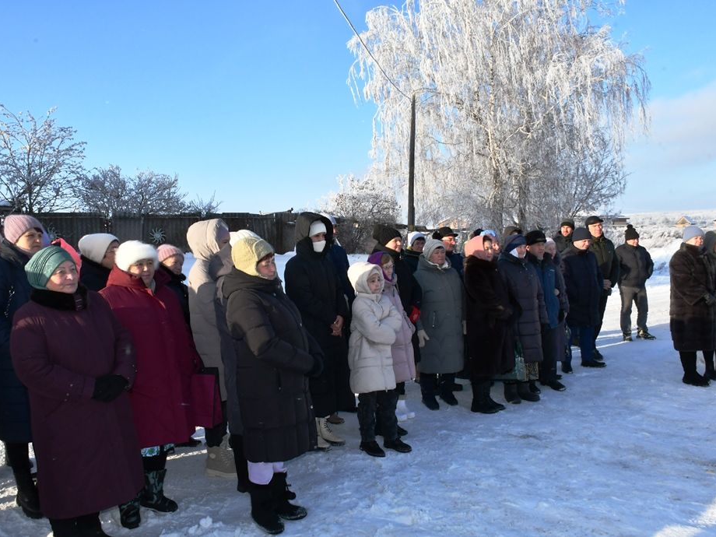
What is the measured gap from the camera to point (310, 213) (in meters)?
4.94

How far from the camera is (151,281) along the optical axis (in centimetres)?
392

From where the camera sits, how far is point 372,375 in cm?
479

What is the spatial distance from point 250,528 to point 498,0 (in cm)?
1934

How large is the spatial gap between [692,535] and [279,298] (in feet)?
8.89

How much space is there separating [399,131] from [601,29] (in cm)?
711

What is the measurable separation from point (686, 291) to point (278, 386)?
5497 millimetres

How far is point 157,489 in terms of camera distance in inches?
151

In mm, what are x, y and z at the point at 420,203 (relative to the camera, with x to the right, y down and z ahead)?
(2175, -2255, 20609)

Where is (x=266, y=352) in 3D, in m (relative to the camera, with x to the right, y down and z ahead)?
(-0.52, 0.48, 3.37)

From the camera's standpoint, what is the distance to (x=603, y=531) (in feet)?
11.0

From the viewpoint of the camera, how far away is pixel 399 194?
69.8 feet

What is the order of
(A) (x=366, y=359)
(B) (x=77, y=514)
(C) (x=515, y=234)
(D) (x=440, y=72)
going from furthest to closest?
(D) (x=440, y=72) → (C) (x=515, y=234) → (A) (x=366, y=359) → (B) (x=77, y=514)

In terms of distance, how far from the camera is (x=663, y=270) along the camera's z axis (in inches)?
1071

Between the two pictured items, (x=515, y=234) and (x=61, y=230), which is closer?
(x=515, y=234)

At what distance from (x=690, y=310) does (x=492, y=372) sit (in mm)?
2677

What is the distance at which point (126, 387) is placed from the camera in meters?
3.30

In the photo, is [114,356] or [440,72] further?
[440,72]

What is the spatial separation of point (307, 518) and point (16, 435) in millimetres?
1925

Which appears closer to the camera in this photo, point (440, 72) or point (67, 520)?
point (67, 520)

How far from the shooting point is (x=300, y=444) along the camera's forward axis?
3549 millimetres

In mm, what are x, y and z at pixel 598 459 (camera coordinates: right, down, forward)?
(1850, 1467, 4558)

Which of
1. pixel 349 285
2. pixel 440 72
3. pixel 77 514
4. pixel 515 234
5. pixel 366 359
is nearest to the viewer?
pixel 77 514
